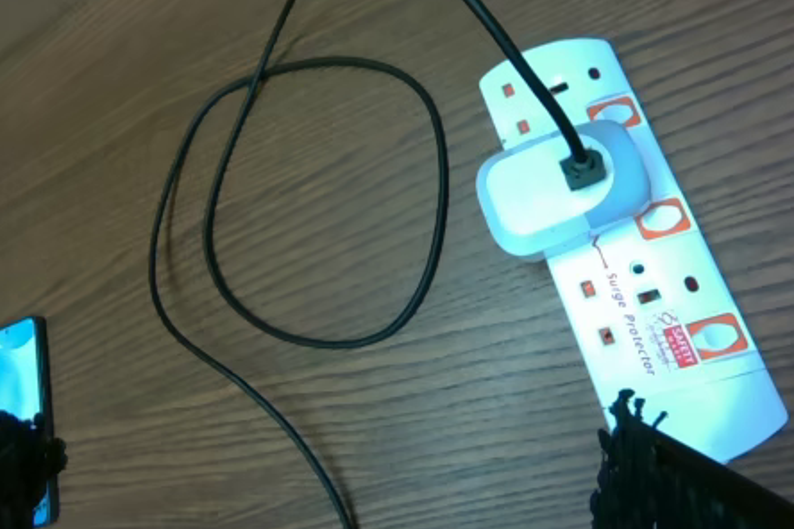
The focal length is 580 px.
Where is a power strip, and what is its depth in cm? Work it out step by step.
Pixel: (667, 345)
Opposite edges: (558, 289), (696, 222)
Size in the image = sqrt((696 - 558)**2 + (289 - 222)**2) = 153 px
Physical size ~ 6.6 cm
Depth = focal length * physical size / size in the image = 580 * 6.6 / 153 = 25.0 cm
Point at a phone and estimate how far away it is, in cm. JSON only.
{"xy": [13, 347], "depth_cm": 47.6}
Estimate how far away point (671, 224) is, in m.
0.26
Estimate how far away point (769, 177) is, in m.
0.26
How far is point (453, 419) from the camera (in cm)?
31.0
